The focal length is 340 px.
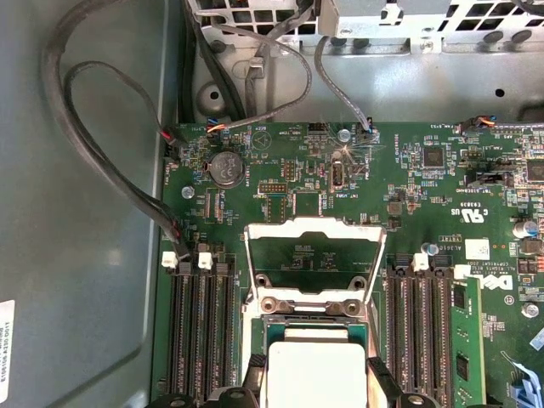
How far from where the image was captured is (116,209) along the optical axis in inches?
6.36

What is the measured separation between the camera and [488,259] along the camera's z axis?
0.189 meters

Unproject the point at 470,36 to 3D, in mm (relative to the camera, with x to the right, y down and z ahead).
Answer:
(127, -110, 215)

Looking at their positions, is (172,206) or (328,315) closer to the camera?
(328,315)

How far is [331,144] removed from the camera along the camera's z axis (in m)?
0.203

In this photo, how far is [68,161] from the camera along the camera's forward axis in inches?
4.99

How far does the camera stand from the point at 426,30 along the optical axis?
0.427 ft

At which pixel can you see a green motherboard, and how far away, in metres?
(425, 195), 0.195 metres

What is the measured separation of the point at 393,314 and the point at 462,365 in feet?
0.129

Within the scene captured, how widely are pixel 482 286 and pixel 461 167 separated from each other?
68 millimetres

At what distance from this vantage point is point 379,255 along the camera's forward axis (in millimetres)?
147

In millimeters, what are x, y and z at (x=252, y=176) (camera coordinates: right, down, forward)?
(-12, -19, 205)

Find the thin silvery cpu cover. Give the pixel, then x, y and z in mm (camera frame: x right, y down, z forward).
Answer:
[314,228], at (18, 9, 144)

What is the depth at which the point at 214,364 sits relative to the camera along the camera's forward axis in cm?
19.0

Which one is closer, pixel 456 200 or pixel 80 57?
pixel 80 57

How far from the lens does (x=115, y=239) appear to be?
16.1cm

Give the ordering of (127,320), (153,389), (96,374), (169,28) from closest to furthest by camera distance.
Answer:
(96,374) < (127,320) < (153,389) < (169,28)

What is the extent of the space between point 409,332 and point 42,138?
19.2 centimetres

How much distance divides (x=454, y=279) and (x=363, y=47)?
0.514 ft
